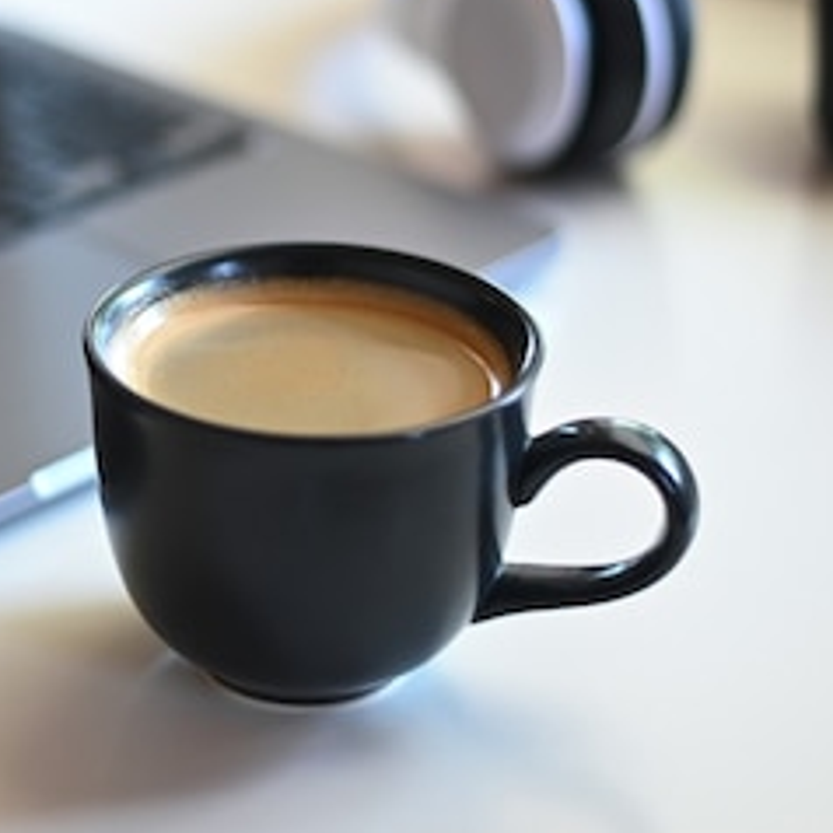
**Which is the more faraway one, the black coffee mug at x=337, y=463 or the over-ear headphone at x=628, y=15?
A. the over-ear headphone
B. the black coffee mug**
A. the over-ear headphone

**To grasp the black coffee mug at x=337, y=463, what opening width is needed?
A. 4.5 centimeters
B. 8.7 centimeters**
B. 8.7 centimeters

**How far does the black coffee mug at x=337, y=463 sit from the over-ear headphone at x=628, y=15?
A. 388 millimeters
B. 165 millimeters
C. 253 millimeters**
C. 253 millimeters

